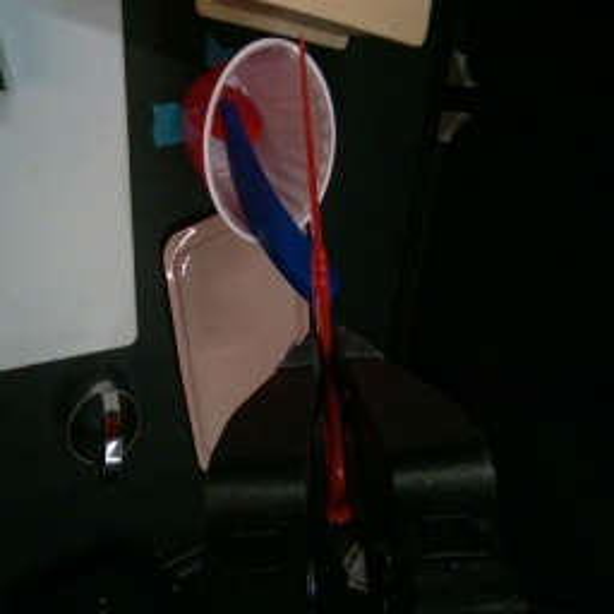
- Is the point at x=99, y=368 less than 9 inches out from the lens?
- No
- Given 30 inches, is the point at x=274, y=133 nearer the camera than that?
- Yes
- What's the depth to the point at x=190, y=420? A rough figure will do.
- About 16 inches from the camera.
